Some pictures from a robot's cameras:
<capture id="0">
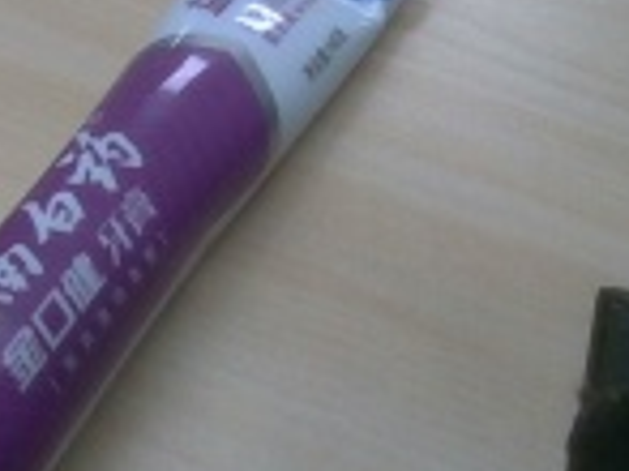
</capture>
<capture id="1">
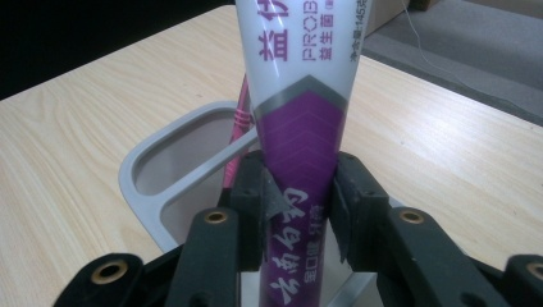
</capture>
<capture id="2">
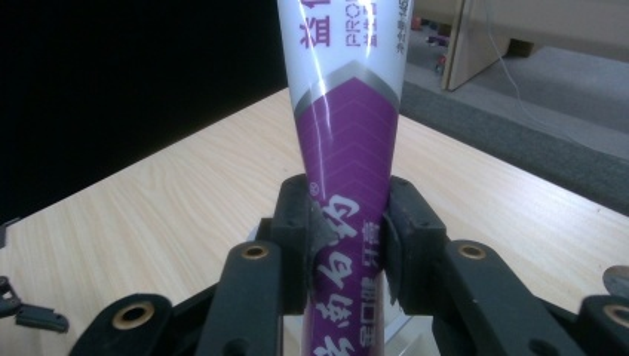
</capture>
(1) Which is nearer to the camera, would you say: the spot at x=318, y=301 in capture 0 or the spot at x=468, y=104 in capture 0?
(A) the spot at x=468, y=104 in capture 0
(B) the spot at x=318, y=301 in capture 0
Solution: B
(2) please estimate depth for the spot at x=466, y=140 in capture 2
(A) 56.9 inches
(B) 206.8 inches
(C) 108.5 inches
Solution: A
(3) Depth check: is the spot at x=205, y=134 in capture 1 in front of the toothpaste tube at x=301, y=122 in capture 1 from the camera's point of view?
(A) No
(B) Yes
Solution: A
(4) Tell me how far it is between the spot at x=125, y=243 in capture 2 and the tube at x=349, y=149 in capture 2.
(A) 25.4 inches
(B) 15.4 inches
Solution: B
